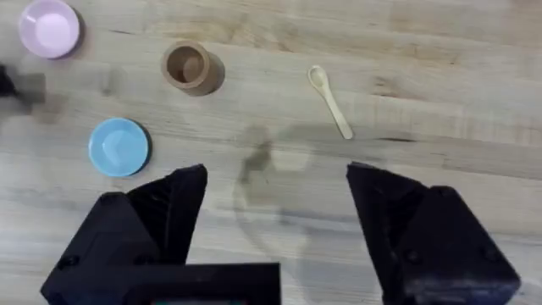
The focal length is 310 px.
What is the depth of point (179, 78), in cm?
39.8
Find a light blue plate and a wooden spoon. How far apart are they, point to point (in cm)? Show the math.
Light blue plate: at (118, 146), depth ≈ 41.8 cm
Wooden spoon: at (329, 101), depth ≈ 42.4 cm
Offset across the image ≈ 29.2 cm
Depth offset = 42.4 - 41.8 = 0.6 cm
Distance = √(offset across the image² + depth offset²) = √(29.2² + 0.6²) = 29.2 cm
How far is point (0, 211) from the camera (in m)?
0.420
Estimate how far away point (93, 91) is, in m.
0.421
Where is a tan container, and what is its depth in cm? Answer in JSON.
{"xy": [188, 65], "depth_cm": 40.9}
